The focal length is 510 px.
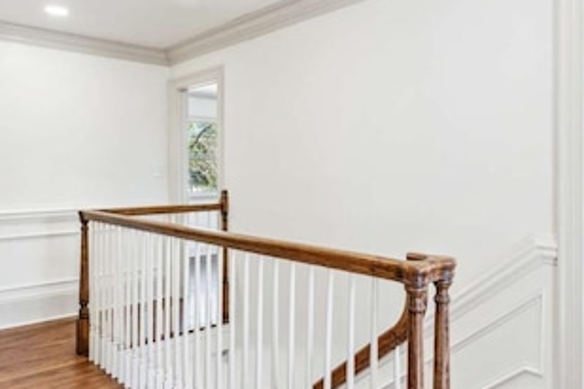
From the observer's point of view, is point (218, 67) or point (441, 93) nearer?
point (441, 93)

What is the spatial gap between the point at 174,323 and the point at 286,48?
6.88 ft

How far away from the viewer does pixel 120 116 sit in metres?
5.09

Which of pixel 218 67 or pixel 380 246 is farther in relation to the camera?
pixel 218 67

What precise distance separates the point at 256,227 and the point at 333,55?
1539 millimetres

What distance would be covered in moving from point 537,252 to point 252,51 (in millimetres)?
2822

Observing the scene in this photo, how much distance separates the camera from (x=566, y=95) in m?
2.07

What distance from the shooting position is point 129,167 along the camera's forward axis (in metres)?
5.19

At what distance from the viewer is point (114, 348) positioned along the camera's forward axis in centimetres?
339

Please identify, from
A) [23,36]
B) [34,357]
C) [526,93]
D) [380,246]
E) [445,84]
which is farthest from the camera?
[23,36]

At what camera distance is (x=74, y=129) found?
4.87 m

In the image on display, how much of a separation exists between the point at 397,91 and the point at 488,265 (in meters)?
1.13

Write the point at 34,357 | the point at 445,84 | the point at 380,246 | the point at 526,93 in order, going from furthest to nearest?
the point at 34,357 → the point at 380,246 → the point at 445,84 → the point at 526,93

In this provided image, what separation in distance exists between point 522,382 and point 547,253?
615 mm

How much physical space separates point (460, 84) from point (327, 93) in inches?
43.6

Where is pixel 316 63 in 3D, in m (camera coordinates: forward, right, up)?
(3.54, 0.19, 0.93)

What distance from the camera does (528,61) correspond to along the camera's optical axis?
2214 mm

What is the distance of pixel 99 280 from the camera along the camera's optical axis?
3692 millimetres

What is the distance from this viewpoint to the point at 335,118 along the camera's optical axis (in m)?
3.41

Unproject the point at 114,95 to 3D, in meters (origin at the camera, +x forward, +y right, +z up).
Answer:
(5.05, -1.63, 0.96)

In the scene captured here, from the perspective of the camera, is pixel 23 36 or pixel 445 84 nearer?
pixel 445 84

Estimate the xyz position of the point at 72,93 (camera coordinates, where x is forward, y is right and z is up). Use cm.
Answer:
(483, -191, 93)

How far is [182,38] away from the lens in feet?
15.8
